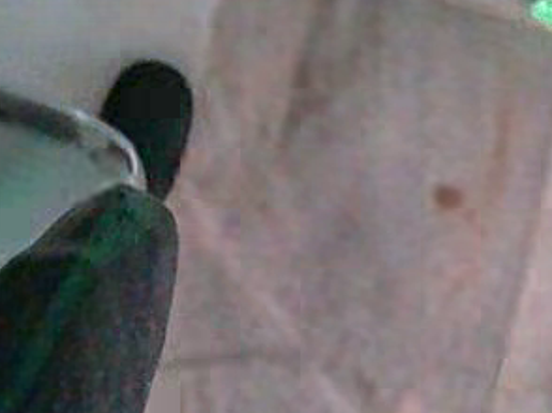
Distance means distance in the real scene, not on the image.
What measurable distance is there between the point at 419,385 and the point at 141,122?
1.091 ft

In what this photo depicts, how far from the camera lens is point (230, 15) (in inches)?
23.93

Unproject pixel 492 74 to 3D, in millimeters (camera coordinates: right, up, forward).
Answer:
(186, 113, 635)

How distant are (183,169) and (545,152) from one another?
31.3 centimetres

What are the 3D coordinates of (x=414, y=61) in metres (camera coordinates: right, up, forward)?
(0.116, 0.122, 0.627)

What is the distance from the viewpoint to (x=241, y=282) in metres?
0.65

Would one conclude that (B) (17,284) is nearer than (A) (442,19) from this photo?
Yes

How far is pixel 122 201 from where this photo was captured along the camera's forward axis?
97mm

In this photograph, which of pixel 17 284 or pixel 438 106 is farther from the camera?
pixel 438 106

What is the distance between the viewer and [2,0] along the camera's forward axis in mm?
593

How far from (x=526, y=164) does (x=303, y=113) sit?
20.3 centimetres

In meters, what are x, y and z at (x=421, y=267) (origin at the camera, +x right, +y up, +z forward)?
(0.128, -0.053, 0.661)

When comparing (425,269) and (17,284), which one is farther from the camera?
(425,269)

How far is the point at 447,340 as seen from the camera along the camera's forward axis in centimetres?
67.5

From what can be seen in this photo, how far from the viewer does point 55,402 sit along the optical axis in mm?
68

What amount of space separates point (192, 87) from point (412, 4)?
7.57 inches

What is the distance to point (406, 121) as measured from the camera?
2.087 feet

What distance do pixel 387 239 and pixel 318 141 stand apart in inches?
4.10

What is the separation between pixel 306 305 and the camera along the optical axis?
657mm

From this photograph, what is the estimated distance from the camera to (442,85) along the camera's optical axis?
0.63 metres

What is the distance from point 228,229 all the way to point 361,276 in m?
0.12
